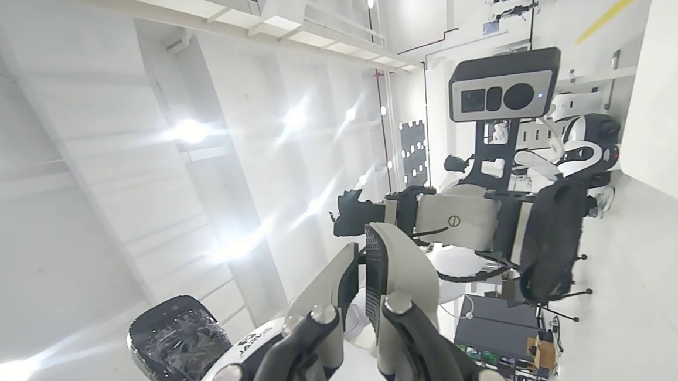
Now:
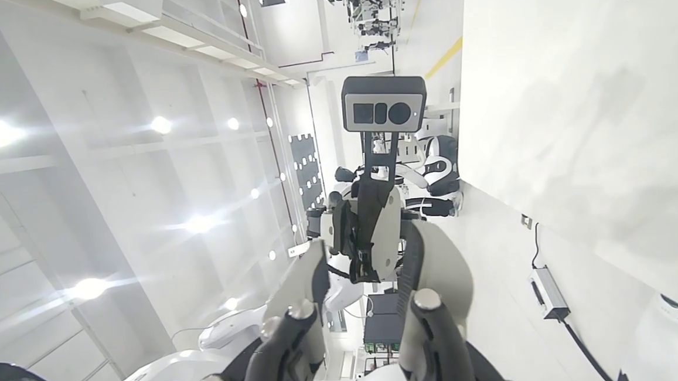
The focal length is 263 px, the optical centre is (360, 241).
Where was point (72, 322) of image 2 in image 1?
[227, 272]
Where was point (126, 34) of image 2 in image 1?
[277, 43]
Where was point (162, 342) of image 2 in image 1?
[280, 299]
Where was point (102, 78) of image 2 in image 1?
[259, 84]
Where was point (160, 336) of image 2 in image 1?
[280, 295]
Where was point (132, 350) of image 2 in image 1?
[261, 301]
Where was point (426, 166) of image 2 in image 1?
[564, 153]
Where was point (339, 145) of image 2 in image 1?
[452, 131]
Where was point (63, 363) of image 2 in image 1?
[219, 301]
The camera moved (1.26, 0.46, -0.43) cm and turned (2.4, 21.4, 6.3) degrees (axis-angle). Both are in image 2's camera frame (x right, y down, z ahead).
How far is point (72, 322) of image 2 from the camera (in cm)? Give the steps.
Same point in image 1: (227, 272)
Lens distortion: small
With the camera's turn undone = (227, 272) rotated by (-2.4, -21.4, -6.3) degrees = (71, 322)
Disparity in x = 71 - 72 = -1 px, too small to triangulate
Estimated depth ~ 376.4 cm
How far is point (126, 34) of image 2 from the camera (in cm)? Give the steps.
Same point in image 1: (277, 43)
Lens distortion: small
With the camera's turn undone = (277, 43) rotated by (-2.4, -21.4, -6.3) degrees = (125, 33)
Disparity in x = 125 - 126 = -1 px, too small to triangulate
Estimated depth ~ 433.7 cm
